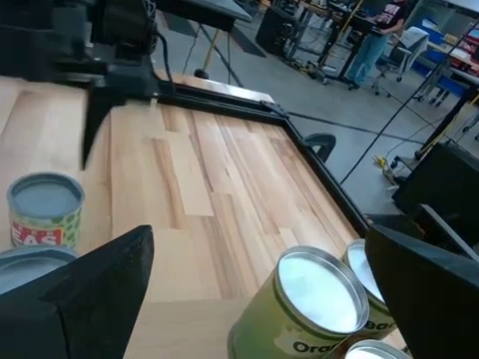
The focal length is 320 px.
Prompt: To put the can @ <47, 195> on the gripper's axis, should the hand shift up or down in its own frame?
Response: down

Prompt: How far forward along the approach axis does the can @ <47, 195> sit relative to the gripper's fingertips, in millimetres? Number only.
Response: 189

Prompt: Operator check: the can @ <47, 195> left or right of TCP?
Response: left

